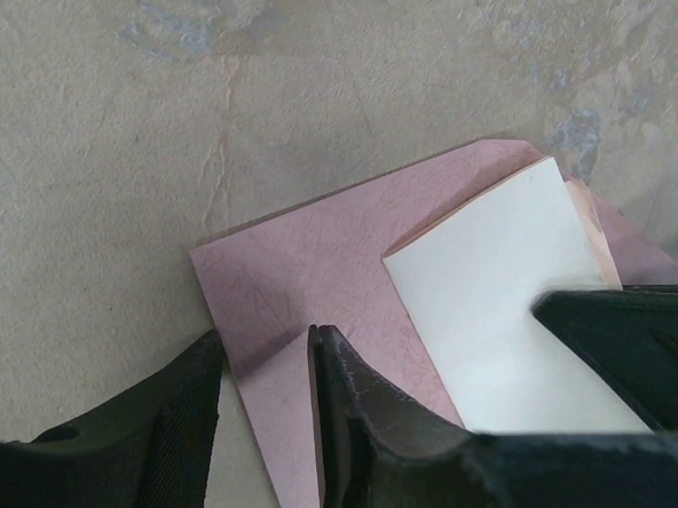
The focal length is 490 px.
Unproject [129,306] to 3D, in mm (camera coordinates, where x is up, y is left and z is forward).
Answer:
(-15, 59, 134)

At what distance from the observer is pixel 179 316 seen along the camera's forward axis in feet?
0.47

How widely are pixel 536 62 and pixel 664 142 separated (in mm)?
90

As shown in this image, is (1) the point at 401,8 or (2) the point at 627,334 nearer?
(1) the point at 401,8

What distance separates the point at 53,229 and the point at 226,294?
2.01 inches

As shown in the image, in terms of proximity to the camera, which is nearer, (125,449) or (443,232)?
(125,449)

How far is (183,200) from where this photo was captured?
135 millimetres

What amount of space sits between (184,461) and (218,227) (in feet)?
0.23

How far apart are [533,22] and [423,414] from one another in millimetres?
157

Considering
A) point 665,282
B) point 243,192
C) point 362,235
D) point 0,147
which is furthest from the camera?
point 665,282

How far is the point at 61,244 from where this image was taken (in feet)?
0.40

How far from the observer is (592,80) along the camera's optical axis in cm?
20.2

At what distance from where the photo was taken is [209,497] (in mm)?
161

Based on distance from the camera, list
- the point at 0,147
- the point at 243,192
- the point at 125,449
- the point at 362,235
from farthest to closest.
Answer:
the point at 362,235 → the point at 243,192 → the point at 0,147 → the point at 125,449

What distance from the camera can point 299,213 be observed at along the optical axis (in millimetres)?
153

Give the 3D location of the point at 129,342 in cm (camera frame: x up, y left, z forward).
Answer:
(-2.5, 6.0, 13.6)

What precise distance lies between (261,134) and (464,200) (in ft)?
0.27

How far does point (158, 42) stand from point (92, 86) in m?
0.02

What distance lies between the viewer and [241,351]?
0.15 m

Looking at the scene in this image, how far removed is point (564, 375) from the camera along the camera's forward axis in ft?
0.67

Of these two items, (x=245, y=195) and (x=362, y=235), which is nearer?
(x=245, y=195)

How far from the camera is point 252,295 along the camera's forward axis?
0.15 meters

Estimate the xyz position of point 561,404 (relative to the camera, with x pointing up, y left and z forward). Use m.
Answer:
(-0.062, -0.091, 0.209)
